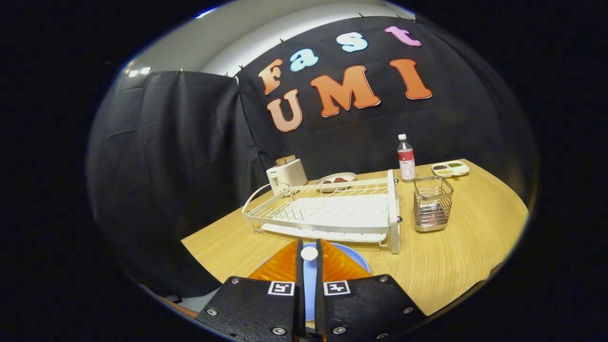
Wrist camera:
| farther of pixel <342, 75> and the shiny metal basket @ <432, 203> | pixel <342, 75> |
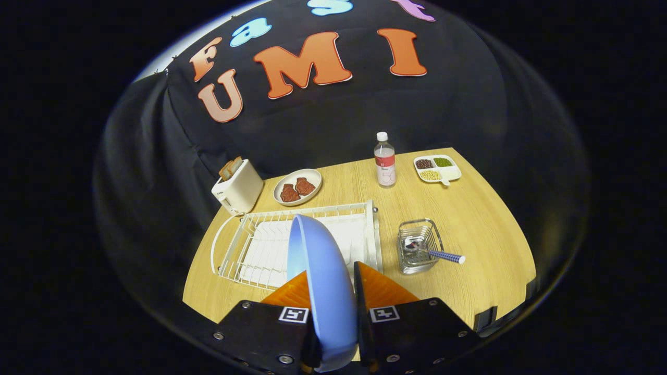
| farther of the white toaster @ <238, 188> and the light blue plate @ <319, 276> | white toaster |
